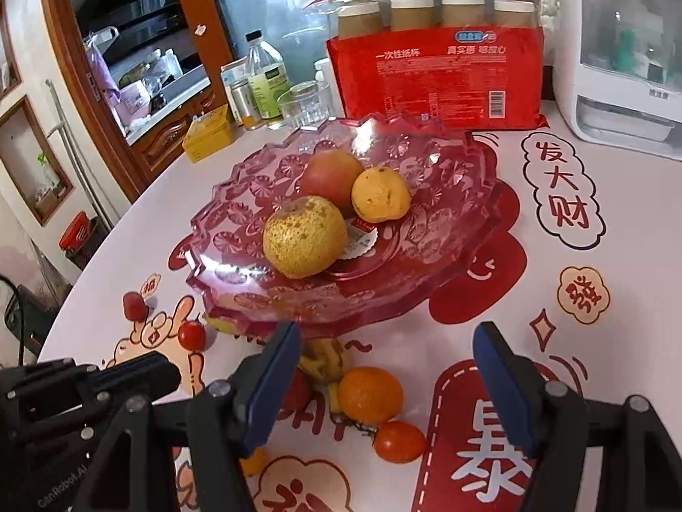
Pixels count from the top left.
In a nearest-first ordering of the tomato @ <398, 441> and the yellow fruit @ <304, 235> by distance from the camera, would placing the yellow fruit @ <304, 235> second be correct or wrong?
1) correct
2) wrong
1
In a Cartesian frame with y pointing up over the image, would subtracting the y of the yellow fruit @ <304, 235> from the y of the tomato @ <398, 441> give a positive or negative number?
1) positive
2) negative
2
